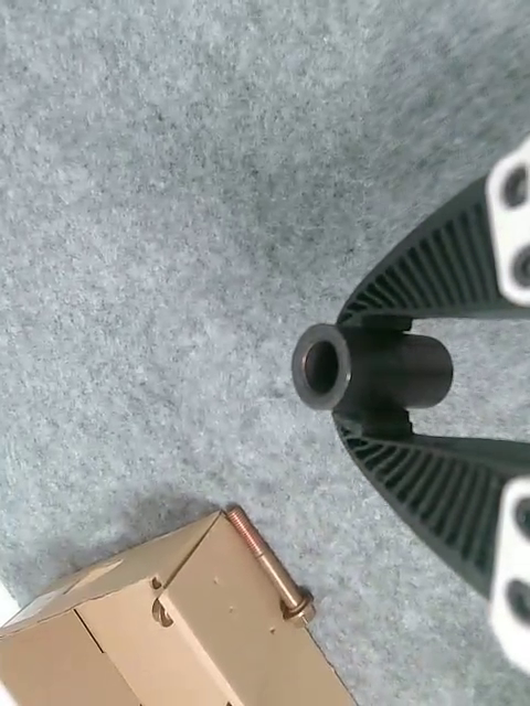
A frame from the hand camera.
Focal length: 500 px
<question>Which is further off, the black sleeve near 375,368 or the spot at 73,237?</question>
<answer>I'd go with the spot at 73,237.</answer>
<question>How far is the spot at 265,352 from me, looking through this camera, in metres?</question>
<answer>About 0.256 m.</answer>
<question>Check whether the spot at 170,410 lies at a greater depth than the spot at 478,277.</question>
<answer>Yes.</answer>
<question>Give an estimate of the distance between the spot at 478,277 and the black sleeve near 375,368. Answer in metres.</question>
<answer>Roughly 0.034 m in a straight line.</answer>
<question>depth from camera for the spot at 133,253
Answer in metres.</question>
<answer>Close to 0.270 m.</answer>
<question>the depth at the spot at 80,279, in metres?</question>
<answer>0.290 m.</answer>
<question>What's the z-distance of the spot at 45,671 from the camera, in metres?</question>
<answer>About 0.352 m from the camera.</answer>
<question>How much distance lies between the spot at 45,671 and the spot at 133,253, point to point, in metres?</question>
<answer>0.305 m or so.</answer>
